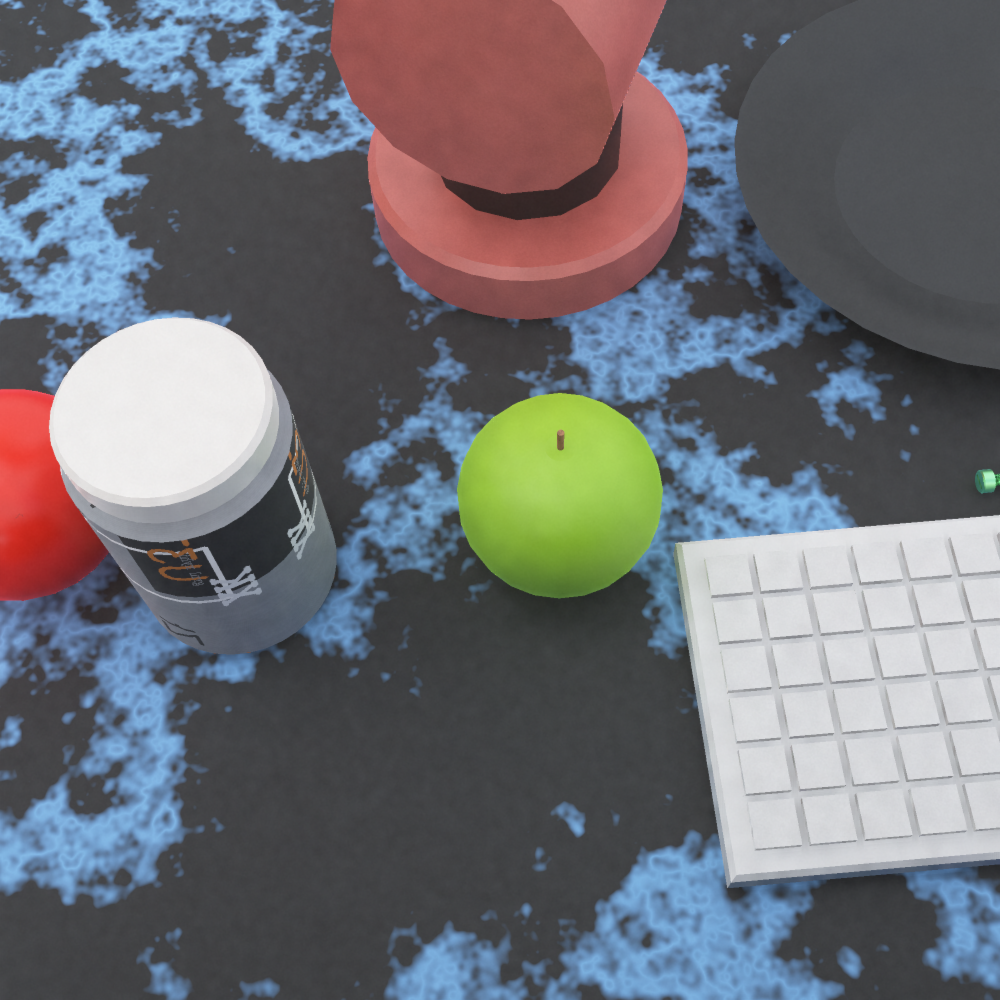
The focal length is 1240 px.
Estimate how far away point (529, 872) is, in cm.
43.9
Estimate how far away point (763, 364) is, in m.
0.537
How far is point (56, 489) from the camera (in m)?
0.445
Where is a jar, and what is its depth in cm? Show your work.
Pixel: (196, 482)
Edges: (109, 550), (293, 418)
Size in the image = sqrt((293 - 109)^2 + (550 - 418)^2) = 226 px
True size ≈ 7.4 cm
Distance from the camera = focal length * true size / size in the image = 1240 * 7.4 / 226 = 40.6 cm
